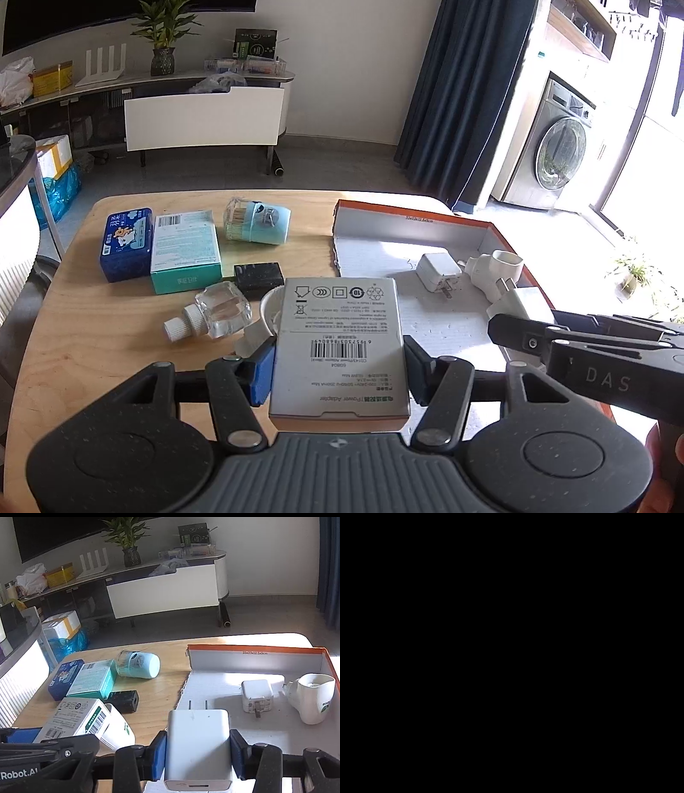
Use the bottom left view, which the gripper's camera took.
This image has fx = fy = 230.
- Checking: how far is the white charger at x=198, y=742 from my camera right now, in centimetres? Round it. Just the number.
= 12
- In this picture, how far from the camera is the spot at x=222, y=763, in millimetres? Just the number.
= 105
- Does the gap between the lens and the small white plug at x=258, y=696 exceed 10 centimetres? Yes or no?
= Yes
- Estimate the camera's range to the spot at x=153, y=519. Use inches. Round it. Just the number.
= 55
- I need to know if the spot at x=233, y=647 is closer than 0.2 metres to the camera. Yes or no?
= No
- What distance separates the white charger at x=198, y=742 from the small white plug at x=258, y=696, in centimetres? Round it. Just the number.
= 19
